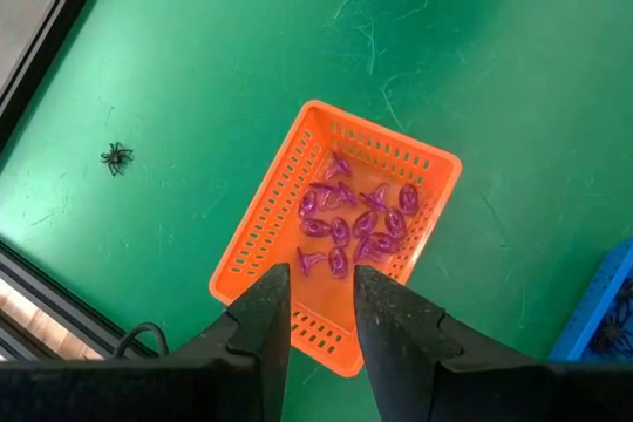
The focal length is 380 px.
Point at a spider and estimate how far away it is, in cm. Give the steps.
Position in the image: (614, 341)
Edges: (617, 306), (617, 354)
Size in the image = 354 - 306 = 48 px
Real size ≈ 3.0 cm
Depth = focal length * real size / size in the image = 380 * 3.0 / 48 = 23.8 cm
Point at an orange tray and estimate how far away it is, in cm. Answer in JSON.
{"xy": [393, 158], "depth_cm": 26.9}
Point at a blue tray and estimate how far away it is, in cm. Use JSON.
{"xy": [632, 259], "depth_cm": 20.2}
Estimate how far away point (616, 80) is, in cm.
27.1
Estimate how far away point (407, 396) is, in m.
0.070
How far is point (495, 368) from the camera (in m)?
0.046
